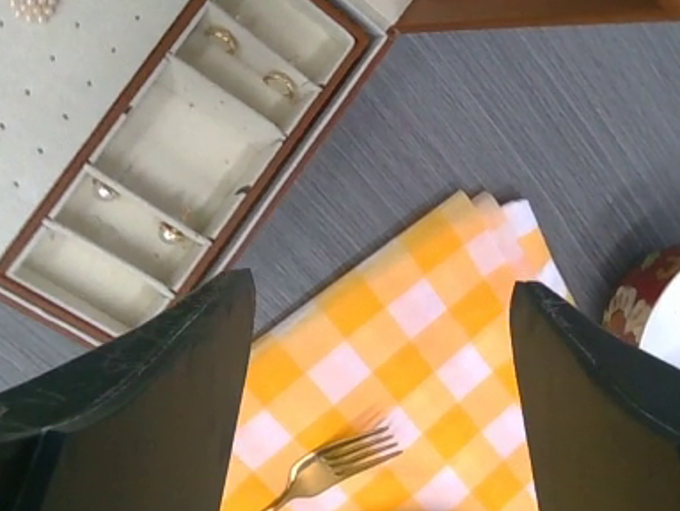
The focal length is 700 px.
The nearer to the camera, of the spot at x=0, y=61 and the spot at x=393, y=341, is the spot at x=0, y=61.
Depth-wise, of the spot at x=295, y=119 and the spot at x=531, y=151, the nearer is the spot at x=295, y=119.
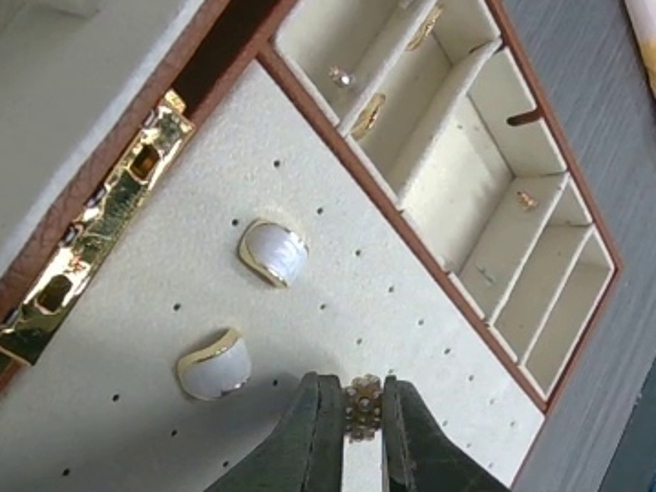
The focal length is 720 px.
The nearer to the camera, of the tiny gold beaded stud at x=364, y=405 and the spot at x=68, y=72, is the spot at x=68, y=72.
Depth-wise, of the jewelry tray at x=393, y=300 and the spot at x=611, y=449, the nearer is the jewelry tray at x=393, y=300.
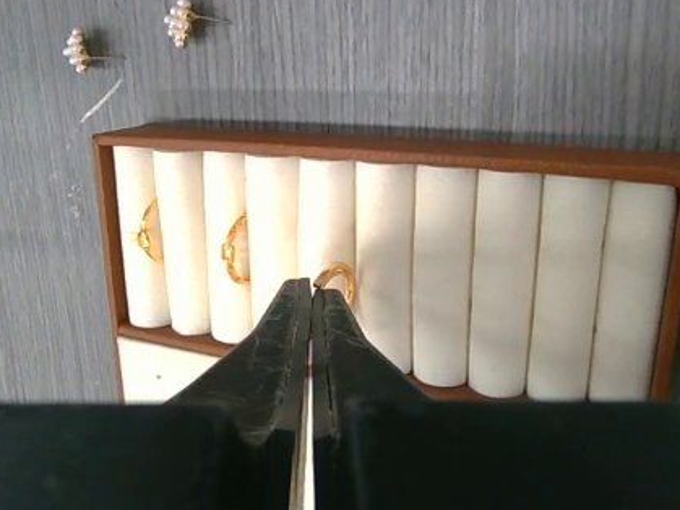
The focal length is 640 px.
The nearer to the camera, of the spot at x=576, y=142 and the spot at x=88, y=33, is the spot at x=576, y=142.
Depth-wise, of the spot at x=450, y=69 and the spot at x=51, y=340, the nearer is the spot at x=450, y=69.
